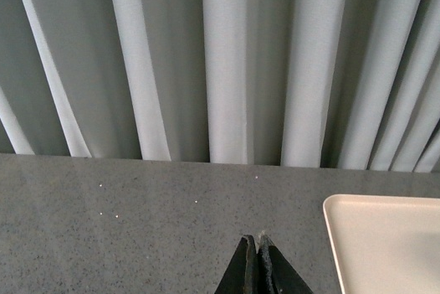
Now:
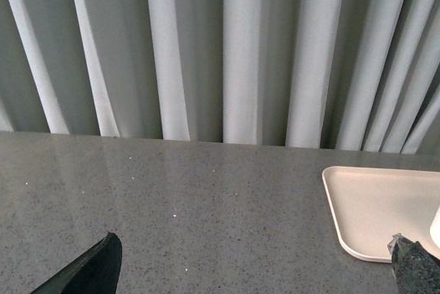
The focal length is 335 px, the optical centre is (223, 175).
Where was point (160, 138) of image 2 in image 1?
[137, 158]
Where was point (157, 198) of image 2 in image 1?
[127, 242]
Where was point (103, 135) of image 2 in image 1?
[73, 155]
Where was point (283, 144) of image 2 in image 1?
[277, 163]
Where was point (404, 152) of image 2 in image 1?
[417, 170]
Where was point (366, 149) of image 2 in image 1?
[374, 168]
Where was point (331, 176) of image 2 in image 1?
[334, 207]
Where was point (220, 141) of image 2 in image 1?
[206, 160]
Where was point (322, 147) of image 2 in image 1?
[323, 166]
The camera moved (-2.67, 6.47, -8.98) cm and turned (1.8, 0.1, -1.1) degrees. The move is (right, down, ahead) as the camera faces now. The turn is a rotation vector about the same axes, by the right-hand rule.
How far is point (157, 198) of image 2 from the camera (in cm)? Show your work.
Same point in image 1: (127, 242)
Lens distortion: small
Without the rotation = (127, 242) rotated by (-1.8, -0.1, 1.1) degrees = (124, 251)
Disparity in y = 251 - 198 = 53 px
Pixels from centre = 251 - 175 = 76 px
Depth = (focal length * move down - pixels from centre * move ahead) / disparity = (335 * 6.47 - 76 * (-8.98)) / 53 = (2167.45 - (-682.48)) / 53 = 2849.93 / 53 = 53.8 cm
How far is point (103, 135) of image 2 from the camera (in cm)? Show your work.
Same point in image 1: (73, 155)
Lens distortion: small
Without the rotation = (73, 155) rotated by (-1.8, -0.1, 1.1) degrees = (73, 163)
Disparity in x = 73 - 103 = -30 px
Pixels from centre = 73 - 223 = -150 px
Depth = (focal length * move right - pixels from centre * move ahead) / disparity = (335 * (-2.67) - (-150) * (-8.98)) / (-30) = (-894.45 - 1347) / (-30) = -2241.45 / (-30) = 74.7 cm
